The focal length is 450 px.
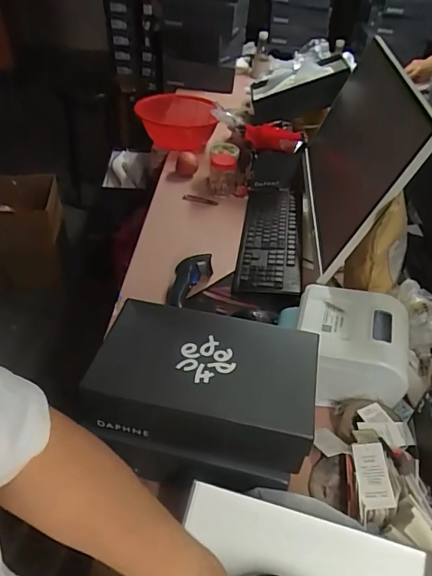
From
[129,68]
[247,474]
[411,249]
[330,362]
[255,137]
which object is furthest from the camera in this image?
[129,68]

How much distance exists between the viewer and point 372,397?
75.1 cm

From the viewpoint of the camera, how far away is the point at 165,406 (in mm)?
556

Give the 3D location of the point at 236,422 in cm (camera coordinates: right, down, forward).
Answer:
(2.5, 16.4, 55.0)

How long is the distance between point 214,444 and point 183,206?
80.8cm

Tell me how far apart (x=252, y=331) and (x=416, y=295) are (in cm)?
37.9

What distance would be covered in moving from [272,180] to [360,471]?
0.819m

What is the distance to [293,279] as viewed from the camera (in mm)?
980

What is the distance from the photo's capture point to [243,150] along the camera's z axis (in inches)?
47.99

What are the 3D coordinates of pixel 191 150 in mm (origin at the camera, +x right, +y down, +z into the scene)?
(-73, -414, 1353)

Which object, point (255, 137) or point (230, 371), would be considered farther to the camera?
point (255, 137)

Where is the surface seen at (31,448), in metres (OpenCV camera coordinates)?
(-0.138, 0.121, 0.340)

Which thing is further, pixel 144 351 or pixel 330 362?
pixel 330 362

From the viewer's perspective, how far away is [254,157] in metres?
1.204

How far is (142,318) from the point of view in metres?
0.669

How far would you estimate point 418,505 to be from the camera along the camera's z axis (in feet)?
1.858

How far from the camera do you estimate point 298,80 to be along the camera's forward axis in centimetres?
126.7

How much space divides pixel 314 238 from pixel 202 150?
0.588 m

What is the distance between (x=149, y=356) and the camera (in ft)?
2.018

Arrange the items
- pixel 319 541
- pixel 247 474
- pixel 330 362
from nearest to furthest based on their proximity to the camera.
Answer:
pixel 319 541, pixel 247 474, pixel 330 362

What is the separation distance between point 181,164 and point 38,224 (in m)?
0.674

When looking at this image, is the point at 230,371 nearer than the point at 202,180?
Yes

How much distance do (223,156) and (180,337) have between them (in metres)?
0.725
